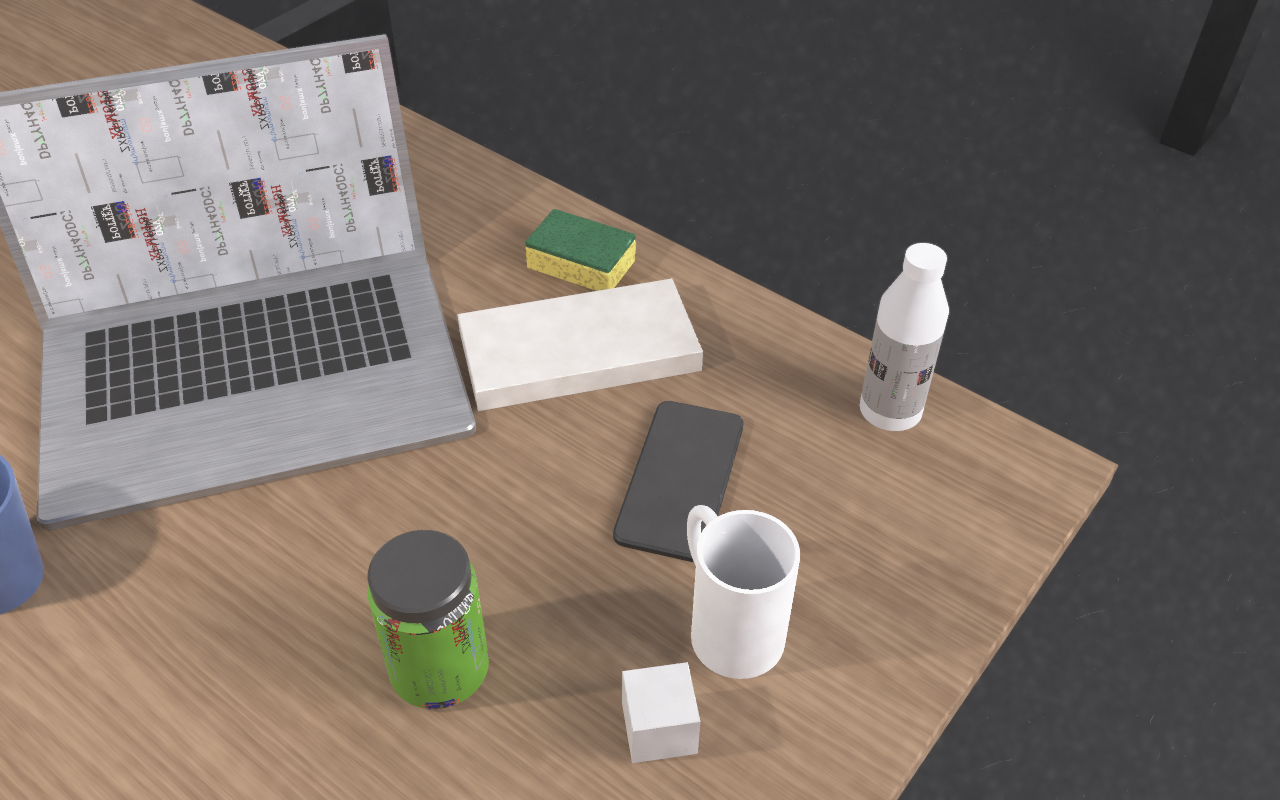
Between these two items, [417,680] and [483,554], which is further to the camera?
[483,554]

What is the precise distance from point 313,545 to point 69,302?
1.119 feet

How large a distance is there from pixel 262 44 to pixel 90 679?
2.706 feet

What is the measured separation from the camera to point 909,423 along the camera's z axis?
99.7 centimetres

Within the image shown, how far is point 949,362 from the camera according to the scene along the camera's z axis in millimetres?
2380

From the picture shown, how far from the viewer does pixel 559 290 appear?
43.91 inches

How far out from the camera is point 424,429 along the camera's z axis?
98.1 centimetres

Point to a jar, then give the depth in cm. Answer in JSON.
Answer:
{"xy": [428, 618], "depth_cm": 74.5}

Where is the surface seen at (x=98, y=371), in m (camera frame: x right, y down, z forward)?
(-0.453, -0.024, 1.022)

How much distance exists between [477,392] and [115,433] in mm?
289

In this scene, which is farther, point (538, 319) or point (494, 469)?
point (538, 319)

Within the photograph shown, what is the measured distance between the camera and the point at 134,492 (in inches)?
36.80

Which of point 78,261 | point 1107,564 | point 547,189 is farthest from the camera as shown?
point 1107,564

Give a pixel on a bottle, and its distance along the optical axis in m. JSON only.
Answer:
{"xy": [906, 341], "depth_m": 0.928}

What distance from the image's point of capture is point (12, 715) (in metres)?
0.818

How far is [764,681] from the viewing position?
84.1cm

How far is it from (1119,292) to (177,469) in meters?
2.093

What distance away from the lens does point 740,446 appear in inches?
38.88

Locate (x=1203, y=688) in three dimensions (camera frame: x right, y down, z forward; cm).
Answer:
(87.4, 44.7, 189.3)
